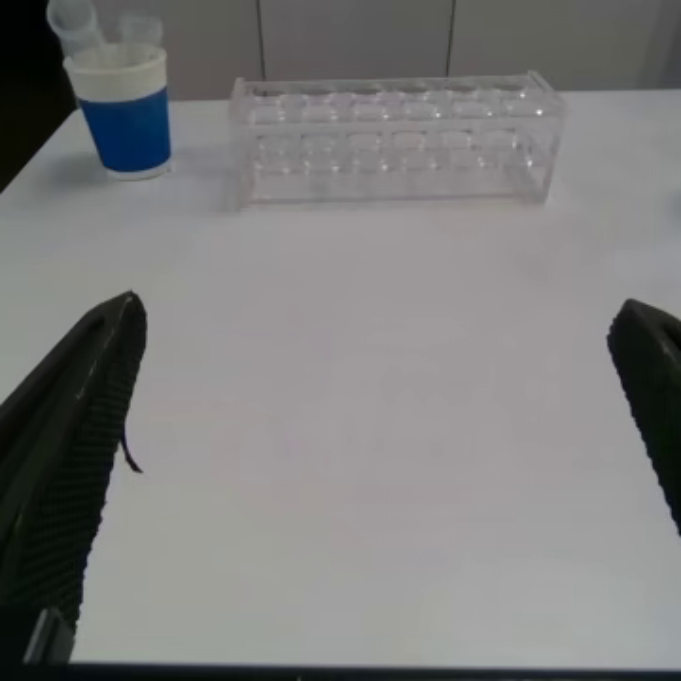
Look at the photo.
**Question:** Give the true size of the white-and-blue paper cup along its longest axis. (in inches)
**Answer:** I'd say 4.0 inches.

